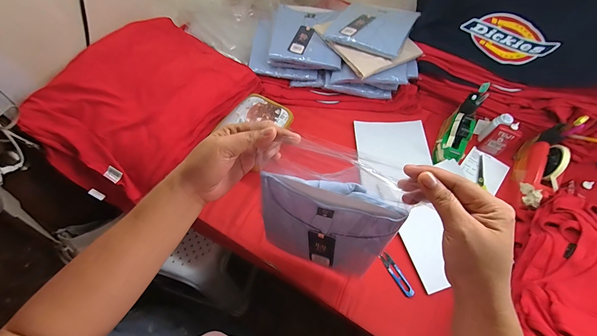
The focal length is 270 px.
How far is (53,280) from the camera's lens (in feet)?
0.977

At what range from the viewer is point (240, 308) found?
4.196 ft

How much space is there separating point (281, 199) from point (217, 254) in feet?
1.751

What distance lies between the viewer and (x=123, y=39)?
0.733m

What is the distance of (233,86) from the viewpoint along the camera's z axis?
754mm

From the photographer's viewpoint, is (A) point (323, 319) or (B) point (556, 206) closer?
(B) point (556, 206)

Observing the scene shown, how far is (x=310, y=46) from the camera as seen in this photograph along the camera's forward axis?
792 mm

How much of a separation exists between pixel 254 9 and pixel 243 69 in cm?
39.7

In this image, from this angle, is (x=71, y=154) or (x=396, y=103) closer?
(x=71, y=154)

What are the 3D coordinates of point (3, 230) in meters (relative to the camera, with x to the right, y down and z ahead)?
(-0.721, 0.152, 0.661)

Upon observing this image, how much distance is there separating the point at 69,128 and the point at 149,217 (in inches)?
18.79

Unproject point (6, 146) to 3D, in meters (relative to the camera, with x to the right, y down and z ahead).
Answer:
(-0.610, -0.046, 0.567)

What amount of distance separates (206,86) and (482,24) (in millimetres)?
782

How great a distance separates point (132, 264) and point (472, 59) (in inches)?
36.63

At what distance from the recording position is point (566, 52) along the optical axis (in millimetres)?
668

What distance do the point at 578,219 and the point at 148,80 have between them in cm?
102.2

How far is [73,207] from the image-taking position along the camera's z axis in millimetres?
747

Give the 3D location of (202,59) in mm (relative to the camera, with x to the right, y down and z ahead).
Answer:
(-279, -315, 783)

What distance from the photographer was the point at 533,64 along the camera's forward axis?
2.335 ft

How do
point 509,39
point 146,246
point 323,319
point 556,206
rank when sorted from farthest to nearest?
point 323,319
point 509,39
point 556,206
point 146,246

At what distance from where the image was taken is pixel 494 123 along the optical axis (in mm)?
726

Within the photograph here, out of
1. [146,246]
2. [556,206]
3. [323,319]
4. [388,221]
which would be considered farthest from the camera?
[323,319]

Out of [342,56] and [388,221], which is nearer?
[388,221]
